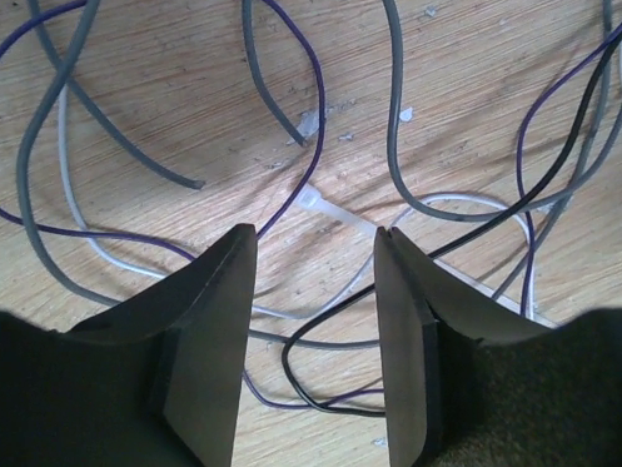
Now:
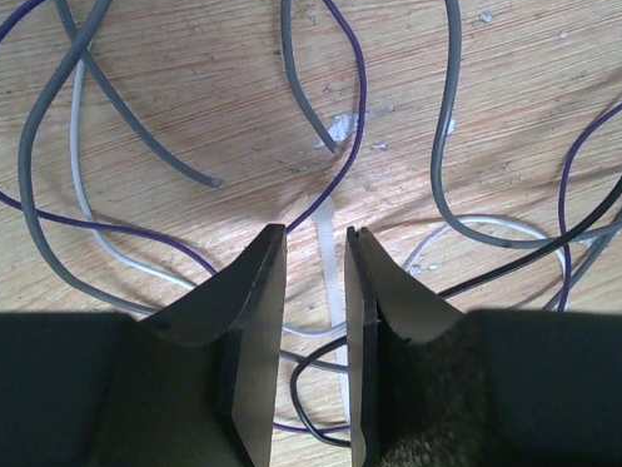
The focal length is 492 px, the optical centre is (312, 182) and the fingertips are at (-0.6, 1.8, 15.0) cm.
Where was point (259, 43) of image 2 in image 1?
[226, 52]
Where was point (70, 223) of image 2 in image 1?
[67, 234]
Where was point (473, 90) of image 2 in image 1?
[426, 79]
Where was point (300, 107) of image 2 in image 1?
[269, 108]
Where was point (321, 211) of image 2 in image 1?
[298, 202]
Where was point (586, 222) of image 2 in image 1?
[537, 188]
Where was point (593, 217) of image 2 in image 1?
[541, 183]
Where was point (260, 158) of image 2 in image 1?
[237, 158]
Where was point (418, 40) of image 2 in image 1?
[371, 38]
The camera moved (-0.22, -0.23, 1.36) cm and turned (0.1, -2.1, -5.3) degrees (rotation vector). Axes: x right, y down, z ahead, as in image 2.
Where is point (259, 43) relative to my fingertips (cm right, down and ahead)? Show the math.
Match in image 1: (226, 52)
Lens distortion: small
Without the rotation = (226, 52) rotated by (-0.1, 2.1, 5.3) degrees = (257, 47)
Parallax in y = 47 − 43 = 4 px, too small to triangulate
Depth ≈ 13.6 cm
Right of the camera = (x − centre x) × depth / focal length = (259 − 312) × 13.6 / 492 = -1.5 cm
Down from the camera = (y − centre y) × depth / focal length = (43 − 182) × 13.6 / 492 = -3.8 cm
Offset = (right, down, depth) − fingertips = (-1.5, -3.8, 13.6) − (-0.6, 1.8, 15.0) = (-0.9, -5.6, -1.4) cm
Between the fingers? no
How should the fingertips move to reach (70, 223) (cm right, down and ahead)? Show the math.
Match in image 1: (67, 234)
Lens distortion: small
Without the rotation = (67, 234) rotated by (-0.1, 2.1, 5.3) degrees = (85, 212)
Parallax in x = 85 − 70 = 15 px
Pixels from centre = 85 − 312 = -227 px
Depth = (focal length × move right − pixels from centre × move ahead) / parallax = (492 × (-0.22) − (-227) × 1.36) / 15 = (-108.24 − (-308.72)) / 15 = 200.48 / 15 = 13.4 cm
Right of the camera = (x − centre x) × depth / focal length = (70 − 312) × 13.4 / 492 = -6.6 cm
Down from the camera = (y − centre y) × depth / focal length = (223 − 182) × 13.4 / 492 = 1.1 cm
Offset = (right, down, depth) − fingertips = (-6.6, 1.1, 13.4) − (-0.6, 1.8, 15.0) = (-6.0, -0.7, -1.6) cm
Between the fingers? no
